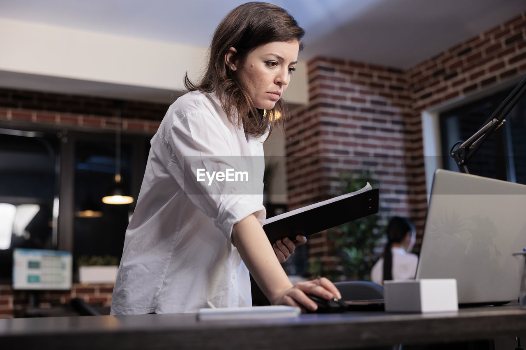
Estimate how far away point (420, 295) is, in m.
0.826
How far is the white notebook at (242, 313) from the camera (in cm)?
71.6
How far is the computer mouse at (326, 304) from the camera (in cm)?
83.8
